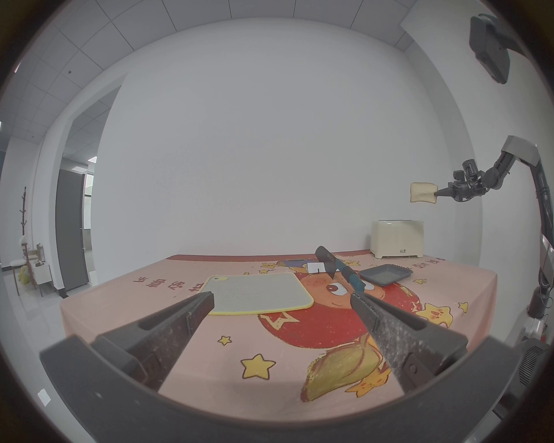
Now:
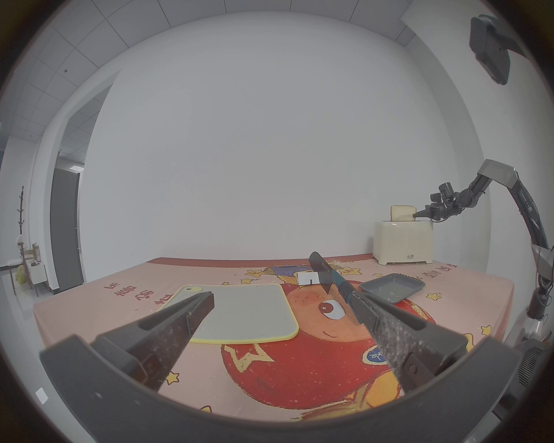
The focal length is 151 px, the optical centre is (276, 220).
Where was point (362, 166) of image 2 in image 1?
[361, 171]
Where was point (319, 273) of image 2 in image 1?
[325, 263]
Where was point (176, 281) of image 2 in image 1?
[201, 273]
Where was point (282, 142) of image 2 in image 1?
[290, 150]
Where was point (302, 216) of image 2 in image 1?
[308, 216]
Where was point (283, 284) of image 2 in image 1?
[295, 272]
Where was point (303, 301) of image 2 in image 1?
[313, 284]
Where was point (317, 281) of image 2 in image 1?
[323, 270]
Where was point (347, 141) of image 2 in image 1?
[347, 148]
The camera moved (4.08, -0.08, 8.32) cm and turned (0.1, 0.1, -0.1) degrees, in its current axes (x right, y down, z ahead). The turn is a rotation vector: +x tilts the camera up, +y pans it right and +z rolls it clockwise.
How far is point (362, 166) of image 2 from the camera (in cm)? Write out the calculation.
Same point in image 1: (361, 171)
Lens distortion: too large to triangulate
Depth by eye ≈ 65.3 cm
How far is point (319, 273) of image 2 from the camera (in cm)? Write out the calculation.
Same point in image 1: (325, 263)
Lens distortion: small
Corrected for the turn = (325, 263) rotated by (-0.1, -0.1, 0.1) degrees = (325, 263)
Disparity in y = 263 − 273 = -10 px
Pixels from centre = 263 − 220 = 43 px
Depth = (focal length × move down − pixels from centre × move ahead) / disparity = (151 × (-0.08) − 43 × 8.32) / (-10) = (-12.08 − 357.76) / (-10) = -369.84 / (-10) = 37.0 cm
